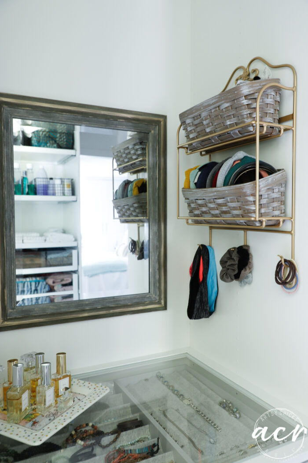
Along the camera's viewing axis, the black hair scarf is 1.6 m out.
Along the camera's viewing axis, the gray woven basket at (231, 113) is 1.3 m out.
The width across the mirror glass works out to 0.6 m.
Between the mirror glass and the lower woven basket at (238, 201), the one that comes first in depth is the lower woven basket.
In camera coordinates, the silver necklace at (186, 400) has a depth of 1.4 m.
